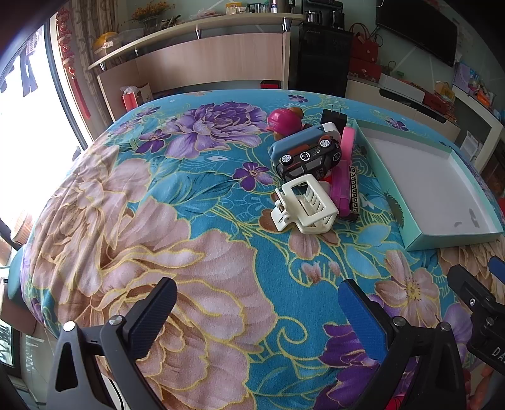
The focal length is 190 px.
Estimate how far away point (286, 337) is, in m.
0.121
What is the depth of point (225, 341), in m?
0.120
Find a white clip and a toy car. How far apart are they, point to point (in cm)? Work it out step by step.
White clip: at (321, 214), depth ≈ 15.1 cm
Toy car: at (323, 155), depth ≈ 17.6 cm
Gap across the image ≈ 6.1 cm
Depth gap = 17.6 − 15.1 = 2.5 cm
Total distance = √(gap across the image² + depth gap²) = √(6.1² + 2.5²) = 6.6 cm
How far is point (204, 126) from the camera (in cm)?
29.5
